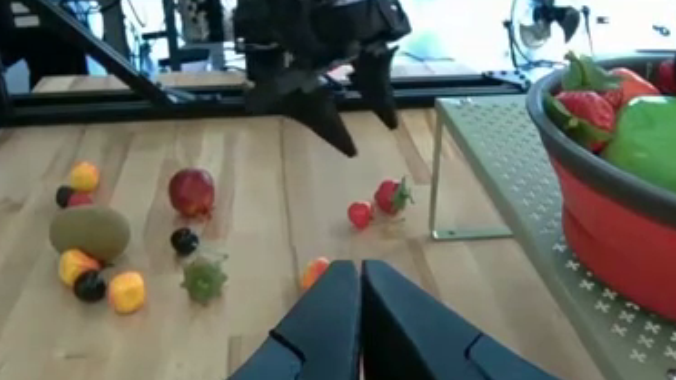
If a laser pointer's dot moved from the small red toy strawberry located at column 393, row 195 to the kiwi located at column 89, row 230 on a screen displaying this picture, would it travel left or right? Left.
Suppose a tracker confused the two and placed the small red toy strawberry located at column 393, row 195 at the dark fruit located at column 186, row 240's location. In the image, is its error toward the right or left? Left.
